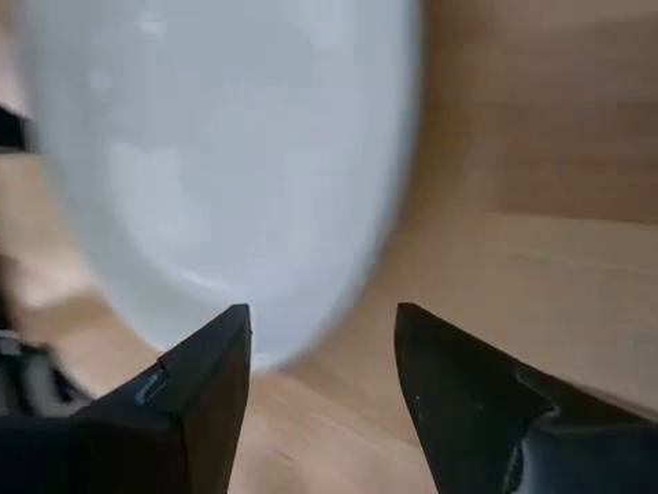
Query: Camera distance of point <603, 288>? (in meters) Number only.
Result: 0.117
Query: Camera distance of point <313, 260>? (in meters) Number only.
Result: 0.172
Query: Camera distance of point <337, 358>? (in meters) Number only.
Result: 0.178
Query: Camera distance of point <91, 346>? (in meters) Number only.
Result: 0.338
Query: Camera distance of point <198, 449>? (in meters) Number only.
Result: 0.062
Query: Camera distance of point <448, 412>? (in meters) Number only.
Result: 0.084
